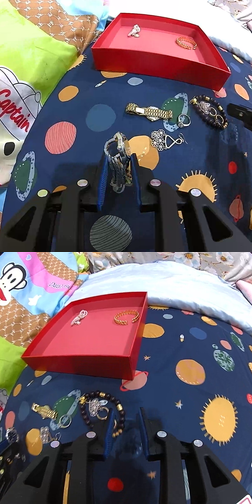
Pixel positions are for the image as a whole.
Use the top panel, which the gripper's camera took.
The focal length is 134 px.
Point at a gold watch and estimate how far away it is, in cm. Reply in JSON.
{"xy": [149, 111], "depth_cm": 17.8}
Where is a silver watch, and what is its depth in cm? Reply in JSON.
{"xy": [118, 153], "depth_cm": 11.8}
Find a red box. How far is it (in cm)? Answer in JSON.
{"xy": [158, 67], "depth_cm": 19.4}
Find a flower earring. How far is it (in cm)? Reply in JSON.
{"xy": [163, 141], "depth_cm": 16.2}
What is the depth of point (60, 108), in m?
0.193
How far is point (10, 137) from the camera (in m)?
0.157
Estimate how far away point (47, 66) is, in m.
0.186
